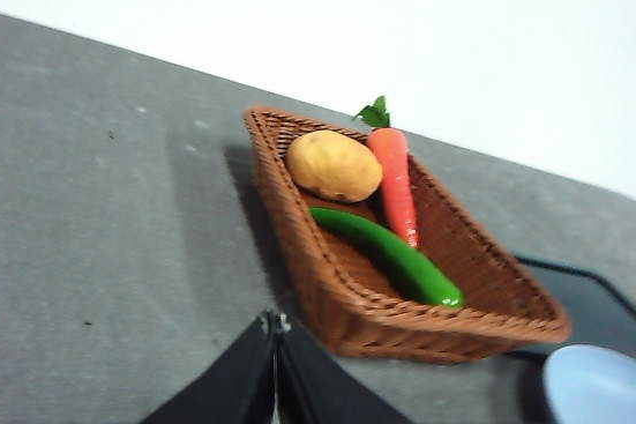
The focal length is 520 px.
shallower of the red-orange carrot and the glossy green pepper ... glossy green pepper
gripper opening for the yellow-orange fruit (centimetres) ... 6.1
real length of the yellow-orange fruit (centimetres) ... 9.1
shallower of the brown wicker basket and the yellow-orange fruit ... brown wicker basket
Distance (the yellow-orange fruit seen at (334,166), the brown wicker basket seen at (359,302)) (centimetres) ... 20.8
